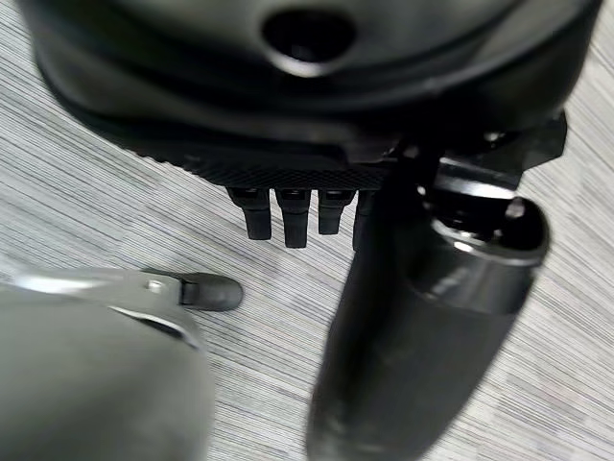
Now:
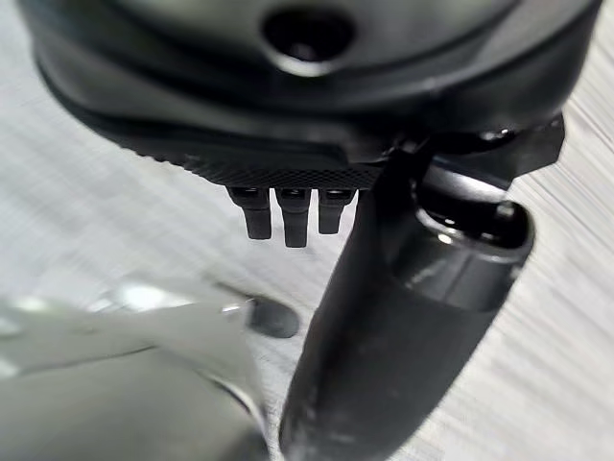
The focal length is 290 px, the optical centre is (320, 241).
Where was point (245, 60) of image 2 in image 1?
on the gripper
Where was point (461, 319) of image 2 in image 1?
on the gripper
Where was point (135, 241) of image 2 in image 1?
[204, 190]
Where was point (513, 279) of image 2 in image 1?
on the gripper
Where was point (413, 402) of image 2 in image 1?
on the gripper
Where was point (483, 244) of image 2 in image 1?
on the gripper
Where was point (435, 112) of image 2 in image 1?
on the gripper
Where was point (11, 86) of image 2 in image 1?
hidden
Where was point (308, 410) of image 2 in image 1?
on the gripper
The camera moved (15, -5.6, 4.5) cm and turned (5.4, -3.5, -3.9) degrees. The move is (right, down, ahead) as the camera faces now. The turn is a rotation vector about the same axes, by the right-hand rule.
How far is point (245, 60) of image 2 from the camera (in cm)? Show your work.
Match in image 1: it moves with the camera, so can't triangulate
Depth ≈ 4.8 cm
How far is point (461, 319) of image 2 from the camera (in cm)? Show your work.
Match in image 1: it moves with the camera, so can't triangulate
Depth ≈ 5.6 cm
